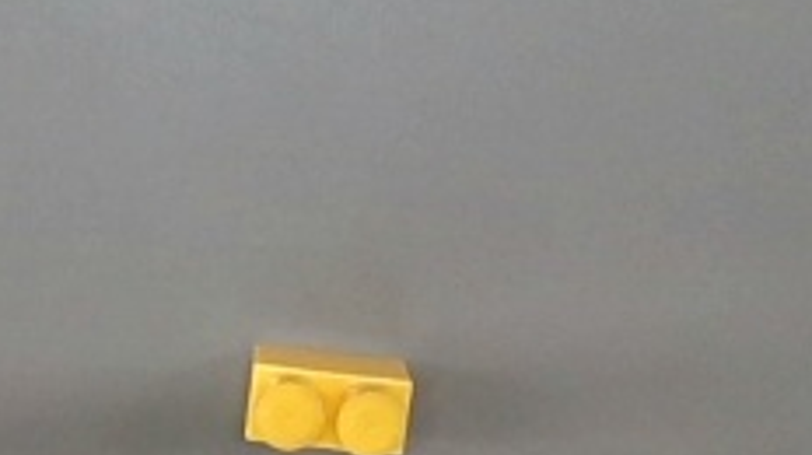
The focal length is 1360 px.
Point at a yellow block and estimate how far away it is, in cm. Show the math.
Pixel: (341, 404)
Endpoints: (248, 393), (408, 413)
Apparent size = sqrt((408 - 248)**2 + (413 - 393)**2) = 161 px
Physical size ~ 6.1 cm
Depth = focal length * physical size / apparent size = 1360 * 6.1 / 161 = 51.5 cm
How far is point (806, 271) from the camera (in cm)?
55.2
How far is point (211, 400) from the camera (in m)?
0.561
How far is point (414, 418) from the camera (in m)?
0.564
